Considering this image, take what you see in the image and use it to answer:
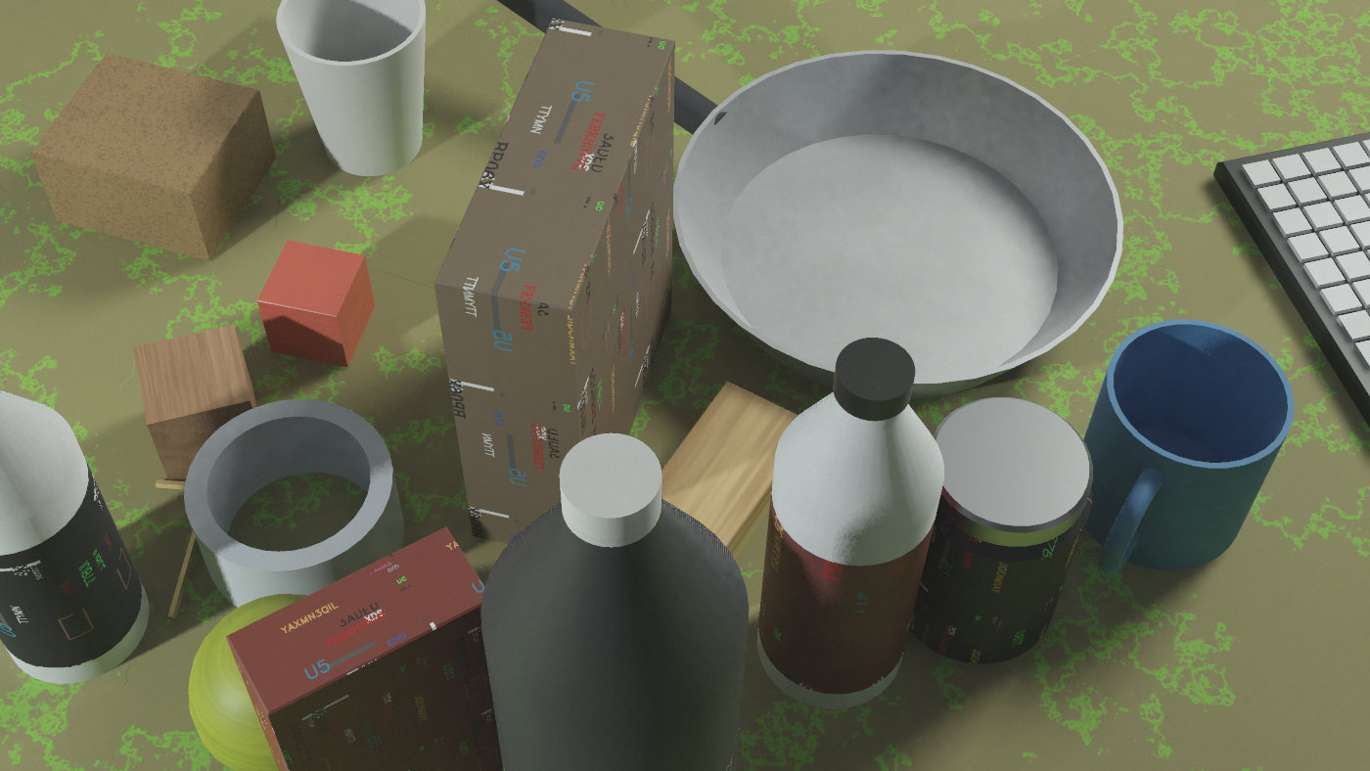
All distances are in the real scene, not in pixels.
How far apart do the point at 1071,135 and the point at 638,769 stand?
533 millimetres

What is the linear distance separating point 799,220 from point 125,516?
0.39m

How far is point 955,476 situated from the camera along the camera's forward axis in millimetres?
753

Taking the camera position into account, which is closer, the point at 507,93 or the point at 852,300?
the point at 852,300

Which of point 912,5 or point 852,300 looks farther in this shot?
point 912,5

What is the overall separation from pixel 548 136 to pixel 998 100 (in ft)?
1.13

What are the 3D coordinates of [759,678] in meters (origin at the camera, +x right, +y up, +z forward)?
(0.035, -0.137, 0.825)

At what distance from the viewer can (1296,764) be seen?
0.80 m

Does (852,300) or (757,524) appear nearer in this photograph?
(757,524)

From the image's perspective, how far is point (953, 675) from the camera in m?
0.83

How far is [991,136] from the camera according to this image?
101.5 centimetres

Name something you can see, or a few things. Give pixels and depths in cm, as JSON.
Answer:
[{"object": "pan", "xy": [890, 211], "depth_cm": 99.7}, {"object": "box", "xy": [561, 269], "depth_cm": 71.9}]

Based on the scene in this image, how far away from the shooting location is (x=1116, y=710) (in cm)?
81.8

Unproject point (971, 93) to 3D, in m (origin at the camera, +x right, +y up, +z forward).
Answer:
(0.164, 0.167, 1.014)

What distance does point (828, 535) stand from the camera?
2.302 ft

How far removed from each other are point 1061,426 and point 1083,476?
0.03 metres

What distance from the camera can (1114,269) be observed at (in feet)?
3.02

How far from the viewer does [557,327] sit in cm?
71.7
